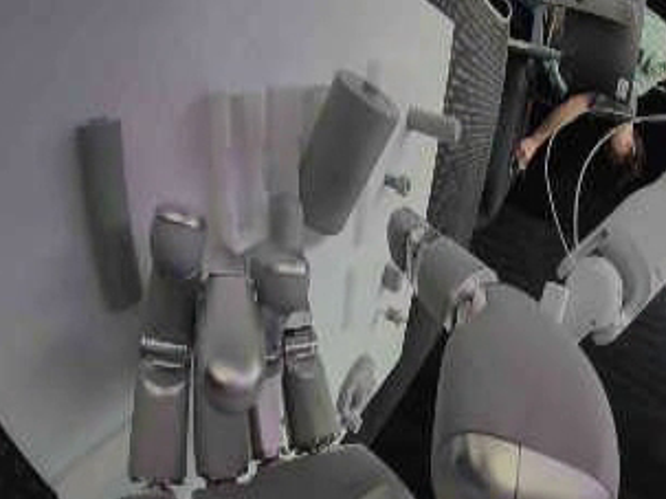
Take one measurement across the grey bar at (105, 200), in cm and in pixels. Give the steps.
Actual size ≈ 5.8 cm
Edges: (95, 118), (119, 310)
Apparent size = √((119 - 95)² + (310 - 118)²) = 193 px
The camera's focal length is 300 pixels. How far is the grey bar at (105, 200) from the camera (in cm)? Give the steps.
Depth = focal length × actual size / apparent size = 300 × 5.8 / 193 = 9.0 cm
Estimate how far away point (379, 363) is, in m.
0.385
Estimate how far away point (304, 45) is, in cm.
13.0
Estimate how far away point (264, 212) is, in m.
0.144
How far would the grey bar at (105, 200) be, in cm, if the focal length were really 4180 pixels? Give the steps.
Depth = focal length × actual size / apparent size = 4180 × 5.8 / 193 = 125.6 cm
